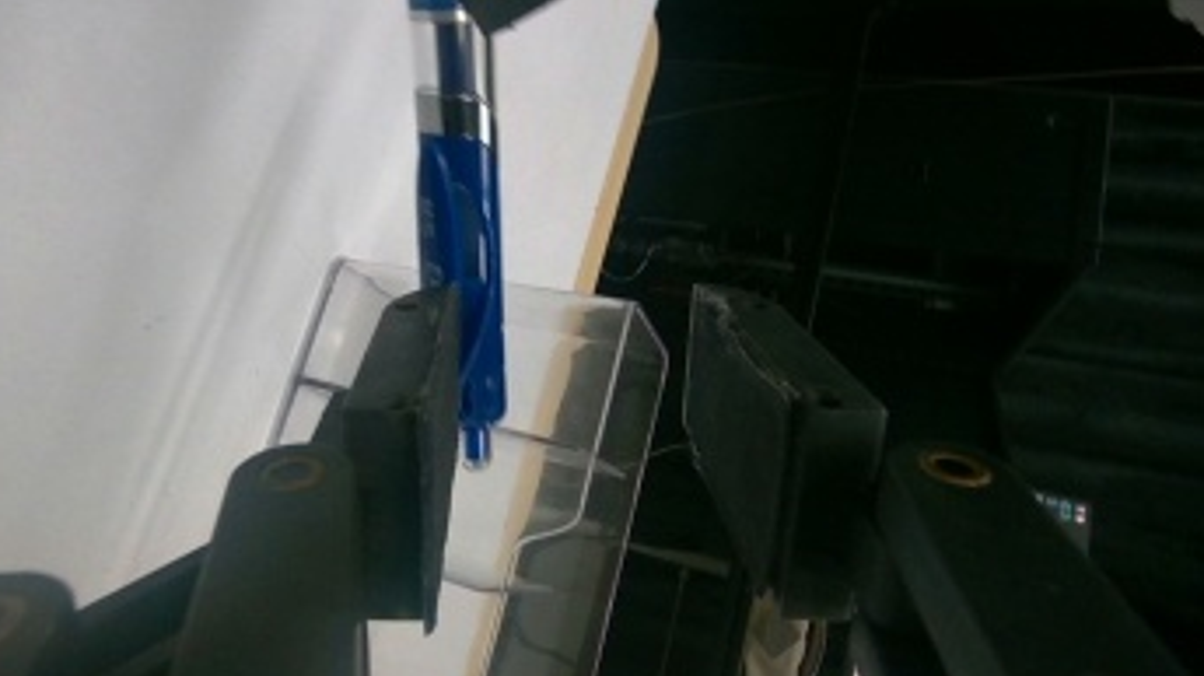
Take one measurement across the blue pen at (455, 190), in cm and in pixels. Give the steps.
True size ~ 1.2 cm
Edges: (416, 192), (496, 188)
Size in the image = sqrt((496 - 416)**2 + (192 - 188)**2) = 80 px
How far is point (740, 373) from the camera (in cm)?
9.2
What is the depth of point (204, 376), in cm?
20.6
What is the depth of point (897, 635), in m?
0.07
